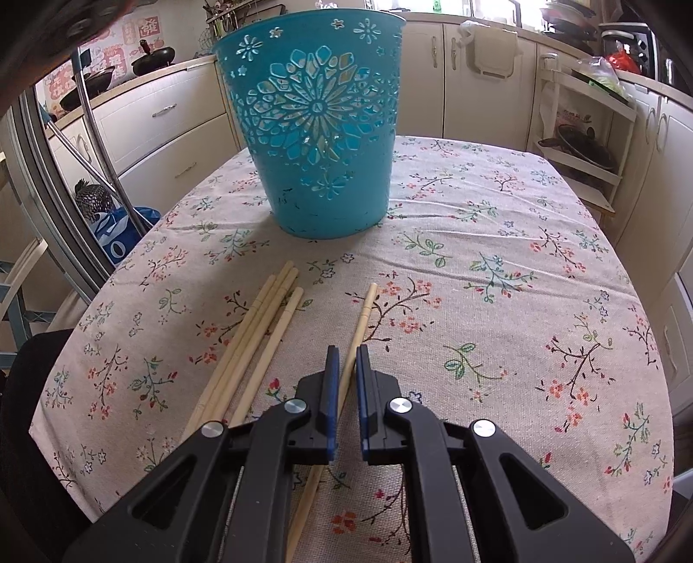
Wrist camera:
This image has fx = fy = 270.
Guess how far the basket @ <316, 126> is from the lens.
Roughly 0.129 m

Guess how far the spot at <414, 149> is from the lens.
Roughly 0.309 m

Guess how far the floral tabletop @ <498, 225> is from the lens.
Roughly 0.191 m

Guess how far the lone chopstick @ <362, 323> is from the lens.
Roughly 0.144 m

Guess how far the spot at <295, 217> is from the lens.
Roughly 0.187 m

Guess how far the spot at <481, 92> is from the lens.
Roughly 0.717 m

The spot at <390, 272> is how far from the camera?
Roughly 0.169 m

